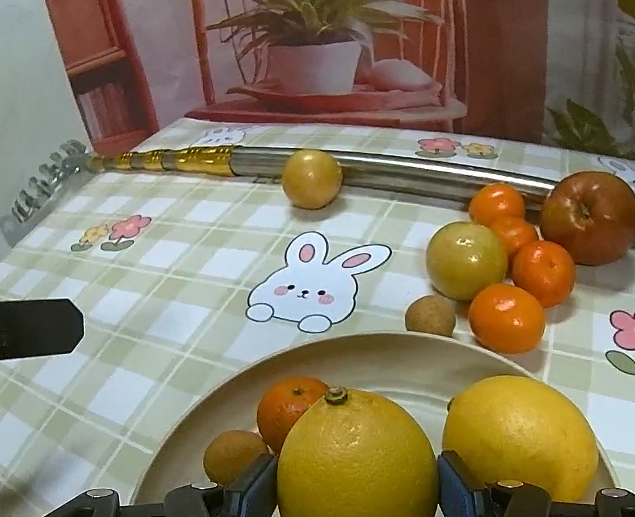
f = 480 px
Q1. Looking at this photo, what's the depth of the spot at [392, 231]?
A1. 0.344 m.

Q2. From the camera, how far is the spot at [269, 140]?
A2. 0.534 m.

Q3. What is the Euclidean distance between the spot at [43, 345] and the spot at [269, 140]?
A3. 0.423 m.

